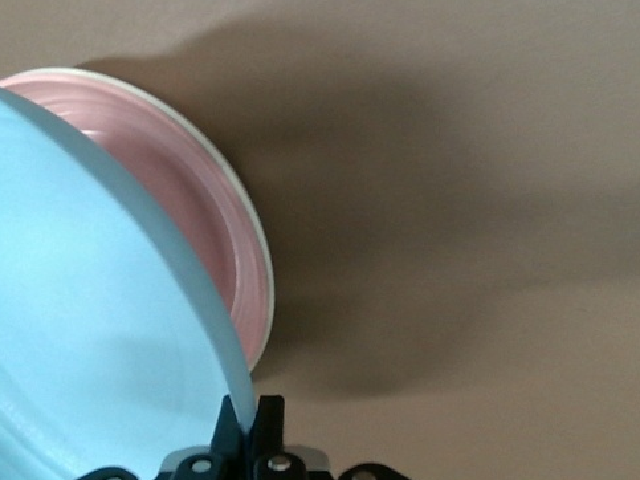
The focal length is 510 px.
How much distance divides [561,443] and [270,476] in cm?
21.3

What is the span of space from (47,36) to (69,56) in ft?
0.051

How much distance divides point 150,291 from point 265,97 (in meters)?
0.111

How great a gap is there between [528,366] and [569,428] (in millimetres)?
41

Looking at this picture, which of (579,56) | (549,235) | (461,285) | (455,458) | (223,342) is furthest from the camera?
(455,458)

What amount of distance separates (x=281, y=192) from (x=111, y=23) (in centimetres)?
11.3

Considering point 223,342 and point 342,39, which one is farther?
point 342,39

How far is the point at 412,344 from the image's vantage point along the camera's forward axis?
0.878 ft

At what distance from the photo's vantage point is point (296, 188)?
0.246m

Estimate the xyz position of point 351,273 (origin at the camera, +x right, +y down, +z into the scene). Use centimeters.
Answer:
(1.5, 1.7, 25.8)

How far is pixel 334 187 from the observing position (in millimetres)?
241

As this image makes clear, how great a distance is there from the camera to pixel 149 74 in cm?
24.0

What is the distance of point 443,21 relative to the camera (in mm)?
203

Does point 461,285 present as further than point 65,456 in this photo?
Yes

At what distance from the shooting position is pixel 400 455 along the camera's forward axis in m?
0.300

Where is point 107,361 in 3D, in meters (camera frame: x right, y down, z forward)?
(-0.078, 0.045, 0.184)

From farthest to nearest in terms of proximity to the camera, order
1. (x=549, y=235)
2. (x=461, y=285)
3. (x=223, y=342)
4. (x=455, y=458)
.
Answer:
(x=455, y=458)
(x=461, y=285)
(x=549, y=235)
(x=223, y=342)

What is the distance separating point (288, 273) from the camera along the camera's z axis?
0.874 feet

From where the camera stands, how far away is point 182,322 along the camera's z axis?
6.38 inches

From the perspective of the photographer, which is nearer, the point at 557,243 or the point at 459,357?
the point at 557,243

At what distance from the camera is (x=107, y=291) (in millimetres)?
170

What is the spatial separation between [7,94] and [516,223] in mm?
198

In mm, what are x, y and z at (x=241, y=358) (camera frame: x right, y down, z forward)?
(-22, 34, 145)
